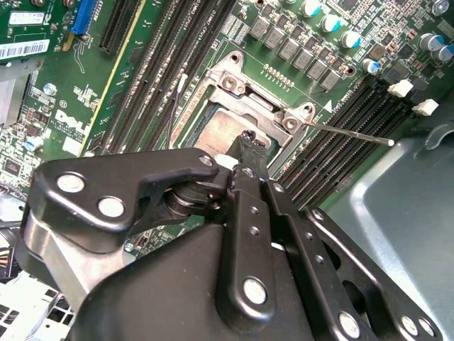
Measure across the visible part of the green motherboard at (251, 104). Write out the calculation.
True span ≈ 26.1 cm
Edge pixels: (21, 104), (435, 104)
Span in the image = 435 - 21 = 414 px
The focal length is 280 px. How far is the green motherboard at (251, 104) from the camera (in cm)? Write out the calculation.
Distance = focal length * true span / span in the image = 280 * 26.1 / 414 = 17.7 cm
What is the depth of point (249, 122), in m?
0.179
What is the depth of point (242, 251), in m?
0.073
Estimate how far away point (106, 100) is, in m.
0.157
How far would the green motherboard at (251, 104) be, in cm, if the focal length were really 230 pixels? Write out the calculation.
Distance = focal length * true span / span in the image = 230 * 26.1 / 414 = 14.5 cm
